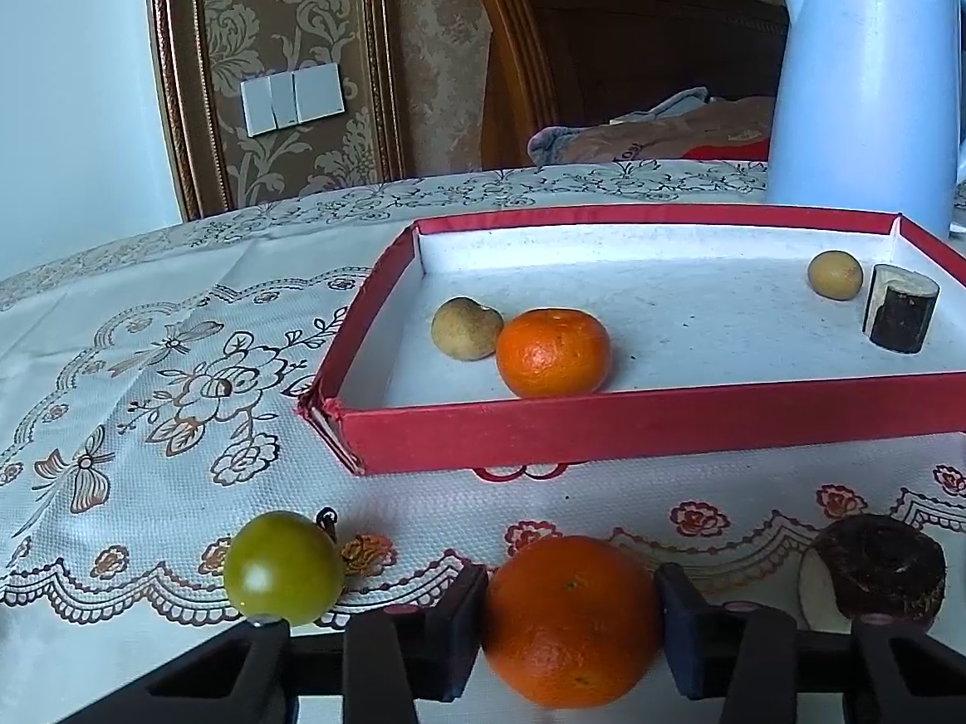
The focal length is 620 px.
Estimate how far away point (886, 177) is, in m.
0.36
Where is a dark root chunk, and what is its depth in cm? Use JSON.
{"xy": [880, 568], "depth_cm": 14.9}
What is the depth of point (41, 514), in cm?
19.5
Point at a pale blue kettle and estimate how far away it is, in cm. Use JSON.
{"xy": [868, 86], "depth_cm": 33.5}
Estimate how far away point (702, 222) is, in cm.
36.0
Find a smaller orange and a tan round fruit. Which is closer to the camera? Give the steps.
Smaller orange: at (554, 352), depth: about 23.2 cm
Tan round fruit: at (463, 327), depth: about 26.8 cm
Compare the depths: 23.2 < 26.8
Closer to the camera: smaller orange
